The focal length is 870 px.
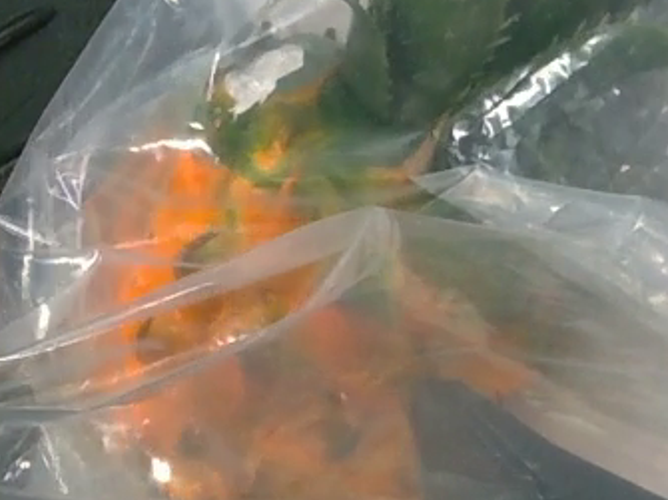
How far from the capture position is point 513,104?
0.176 metres

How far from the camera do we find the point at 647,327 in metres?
0.161

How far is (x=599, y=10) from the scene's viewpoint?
174 millimetres

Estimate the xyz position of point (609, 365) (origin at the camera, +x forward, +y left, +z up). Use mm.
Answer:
(162, -50, -21)

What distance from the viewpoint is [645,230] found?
0.165 m

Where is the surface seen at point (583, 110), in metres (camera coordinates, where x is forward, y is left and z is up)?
(0.177, -0.049, 0.028)

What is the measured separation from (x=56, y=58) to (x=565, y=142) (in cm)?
10.2

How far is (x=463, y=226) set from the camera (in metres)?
0.165

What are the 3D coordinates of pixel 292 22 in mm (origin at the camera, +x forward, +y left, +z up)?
(149, 7, 39)

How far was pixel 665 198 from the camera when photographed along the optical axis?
17.1 cm

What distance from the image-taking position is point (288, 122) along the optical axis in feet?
0.494

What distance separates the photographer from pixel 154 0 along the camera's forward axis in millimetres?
155

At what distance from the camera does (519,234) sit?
6.55 inches
